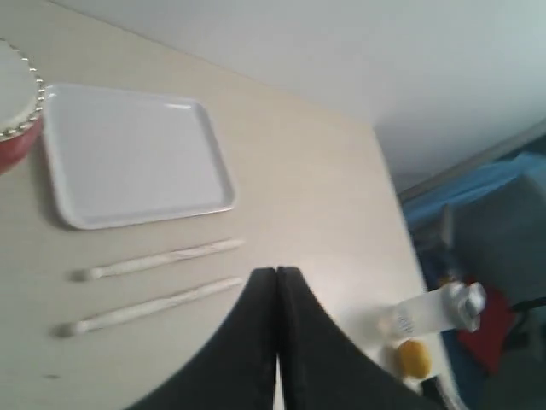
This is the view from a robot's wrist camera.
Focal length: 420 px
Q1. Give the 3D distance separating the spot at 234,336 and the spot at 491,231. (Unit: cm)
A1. 163.3 cm

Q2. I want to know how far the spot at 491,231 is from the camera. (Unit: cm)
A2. 150.4 cm

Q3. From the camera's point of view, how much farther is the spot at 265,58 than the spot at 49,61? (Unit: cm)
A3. 22.7 cm

